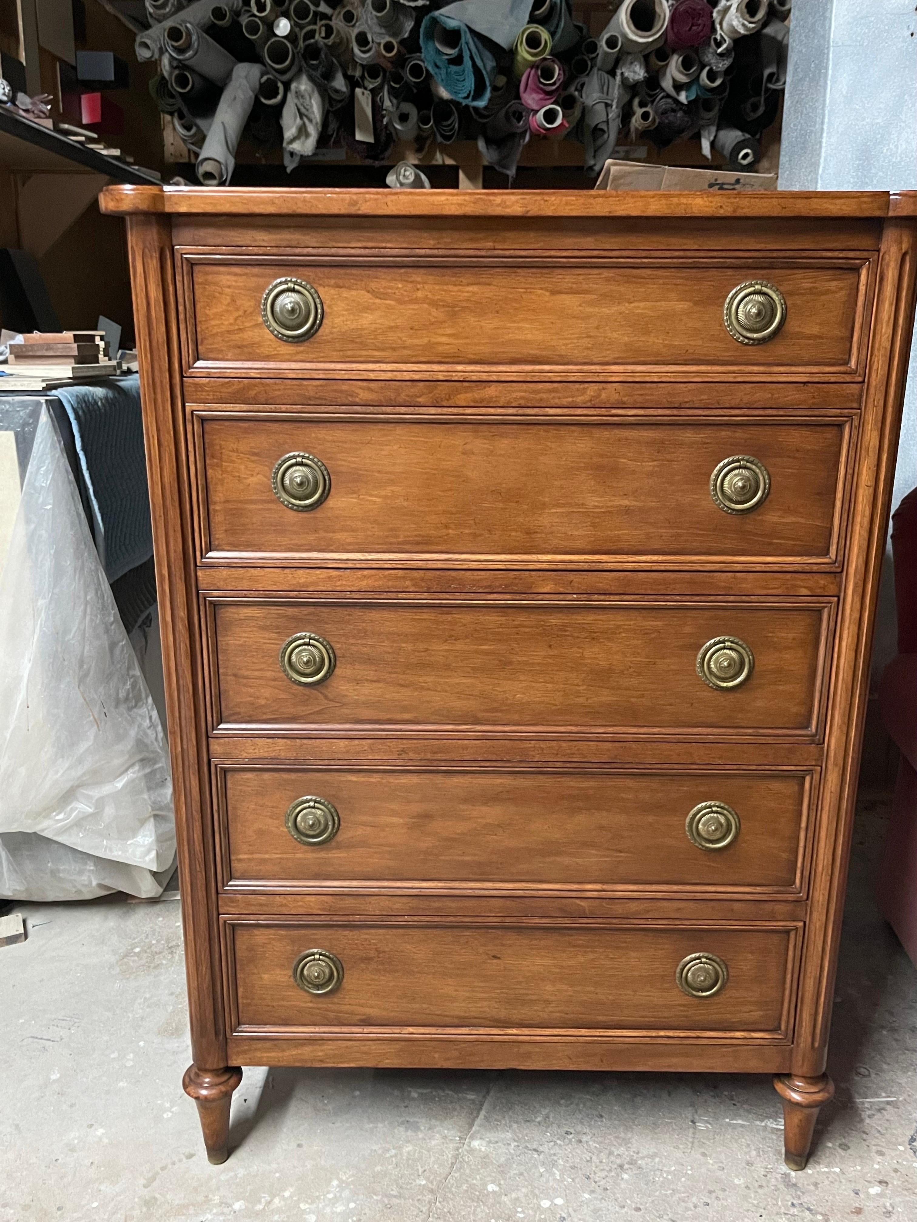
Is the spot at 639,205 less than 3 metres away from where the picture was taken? yes
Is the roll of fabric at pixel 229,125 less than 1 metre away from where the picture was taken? no
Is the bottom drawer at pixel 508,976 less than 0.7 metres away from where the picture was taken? no
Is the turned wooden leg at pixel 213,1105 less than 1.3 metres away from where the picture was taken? no
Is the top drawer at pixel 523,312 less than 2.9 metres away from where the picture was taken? yes
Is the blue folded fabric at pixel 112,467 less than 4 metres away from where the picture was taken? yes
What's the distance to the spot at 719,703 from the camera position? 1.71 metres
